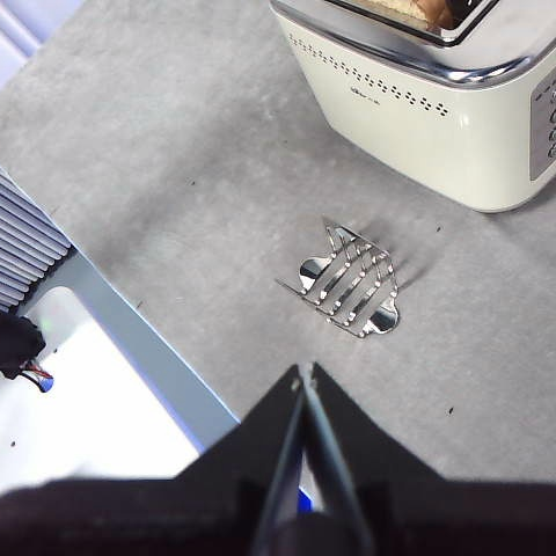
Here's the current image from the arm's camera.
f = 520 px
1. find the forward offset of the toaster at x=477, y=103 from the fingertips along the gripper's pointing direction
24.5 cm
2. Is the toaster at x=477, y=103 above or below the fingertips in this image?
Above
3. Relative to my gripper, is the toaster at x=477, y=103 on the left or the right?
Right
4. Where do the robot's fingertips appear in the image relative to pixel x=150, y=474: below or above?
Above
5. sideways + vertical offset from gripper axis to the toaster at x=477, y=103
10.9 cm to the right, 5.4 cm up
